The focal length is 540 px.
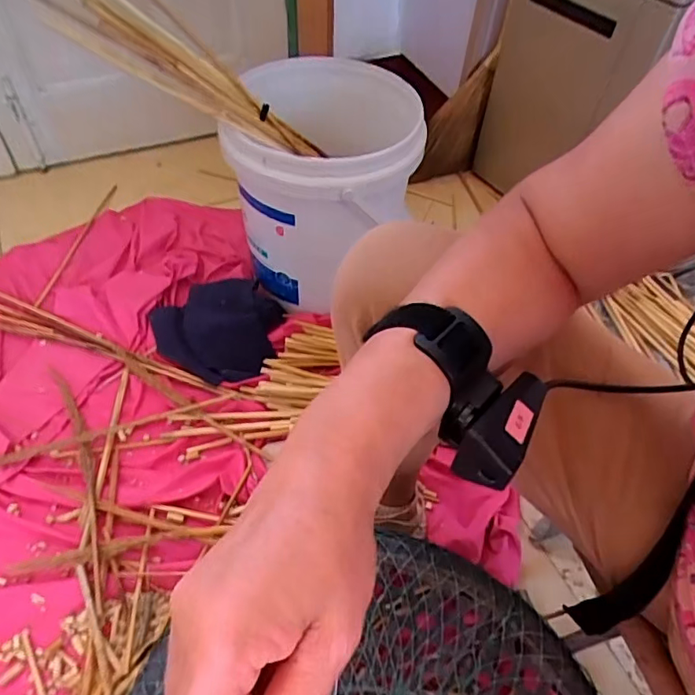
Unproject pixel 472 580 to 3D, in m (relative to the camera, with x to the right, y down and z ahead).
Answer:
(0.105, 0.195, 0.456)

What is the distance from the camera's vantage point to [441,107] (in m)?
1.036

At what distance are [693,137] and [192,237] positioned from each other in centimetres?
90.2

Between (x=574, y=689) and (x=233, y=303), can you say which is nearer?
(x=574, y=689)

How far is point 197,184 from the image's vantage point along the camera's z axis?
1133 mm

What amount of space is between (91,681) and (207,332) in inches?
18.11

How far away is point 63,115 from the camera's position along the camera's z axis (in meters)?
1.063

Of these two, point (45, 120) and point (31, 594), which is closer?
point (31, 594)

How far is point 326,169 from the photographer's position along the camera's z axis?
26.50 inches

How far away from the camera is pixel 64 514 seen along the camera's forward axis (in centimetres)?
70.6

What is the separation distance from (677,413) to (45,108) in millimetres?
1168

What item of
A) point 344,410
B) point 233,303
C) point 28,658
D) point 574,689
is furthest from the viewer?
point 233,303

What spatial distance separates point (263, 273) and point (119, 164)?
45.0 cm

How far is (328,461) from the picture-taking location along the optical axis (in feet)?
0.758

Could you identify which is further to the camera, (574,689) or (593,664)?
(593,664)

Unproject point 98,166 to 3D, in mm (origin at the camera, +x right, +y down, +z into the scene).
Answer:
(-498, -363, 1091)

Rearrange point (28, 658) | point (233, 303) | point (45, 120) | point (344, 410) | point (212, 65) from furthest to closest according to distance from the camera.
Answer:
point (45, 120) > point (233, 303) > point (212, 65) > point (28, 658) > point (344, 410)

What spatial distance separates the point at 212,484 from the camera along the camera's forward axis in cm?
72.0

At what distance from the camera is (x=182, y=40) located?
2.325 ft

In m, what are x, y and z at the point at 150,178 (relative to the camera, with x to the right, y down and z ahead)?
(-0.404, -0.346, 1.118)

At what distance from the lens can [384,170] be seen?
27.37 inches

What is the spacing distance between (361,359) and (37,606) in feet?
1.964

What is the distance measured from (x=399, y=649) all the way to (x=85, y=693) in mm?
377
